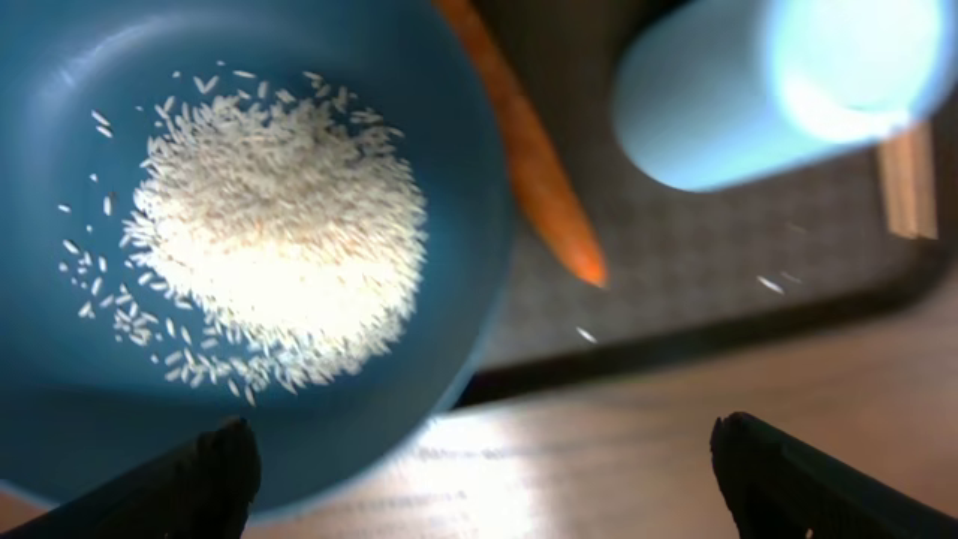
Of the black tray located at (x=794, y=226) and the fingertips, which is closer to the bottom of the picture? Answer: The fingertips
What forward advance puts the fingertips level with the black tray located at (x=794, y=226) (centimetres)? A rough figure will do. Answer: Around 13 cm
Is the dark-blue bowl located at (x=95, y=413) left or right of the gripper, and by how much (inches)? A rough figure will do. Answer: 5 in to the left
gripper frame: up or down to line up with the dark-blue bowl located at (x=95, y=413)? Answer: Down
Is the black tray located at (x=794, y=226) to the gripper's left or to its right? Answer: Right
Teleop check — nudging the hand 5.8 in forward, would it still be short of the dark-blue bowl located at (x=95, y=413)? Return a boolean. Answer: False
